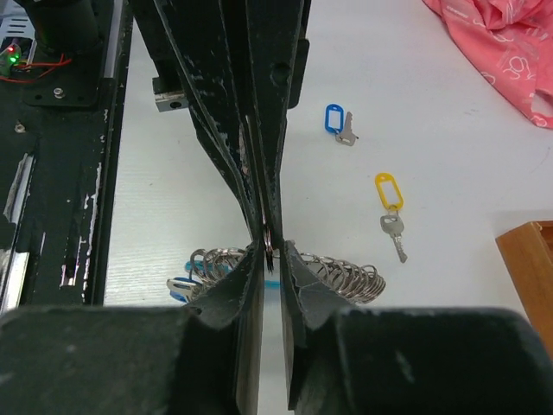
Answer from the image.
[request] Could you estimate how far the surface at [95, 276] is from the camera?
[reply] 28.4 centimeters
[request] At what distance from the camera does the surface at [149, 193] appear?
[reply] 32.8 centimeters
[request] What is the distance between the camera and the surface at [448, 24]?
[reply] 53.1 centimeters
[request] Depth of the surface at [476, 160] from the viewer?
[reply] 42.3 centimeters
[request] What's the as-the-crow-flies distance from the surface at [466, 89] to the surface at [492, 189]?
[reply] 16.9 centimeters
